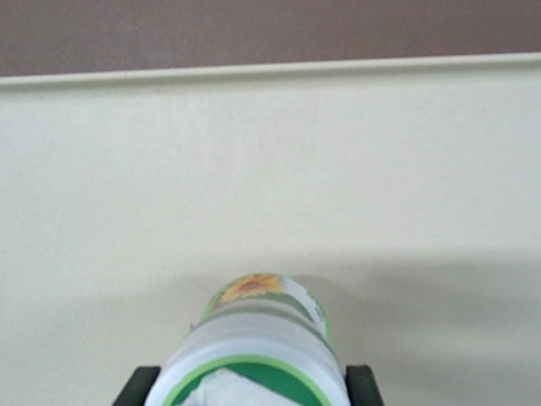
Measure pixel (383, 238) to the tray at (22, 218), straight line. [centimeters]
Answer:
17.5 cm.
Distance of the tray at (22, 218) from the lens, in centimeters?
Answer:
26.1 cm.
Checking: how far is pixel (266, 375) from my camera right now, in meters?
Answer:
0.129 m.
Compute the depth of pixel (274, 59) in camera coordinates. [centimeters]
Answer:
24.9 cm.
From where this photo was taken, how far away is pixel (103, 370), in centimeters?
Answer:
26.3 cm.
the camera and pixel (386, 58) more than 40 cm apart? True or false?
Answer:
False.
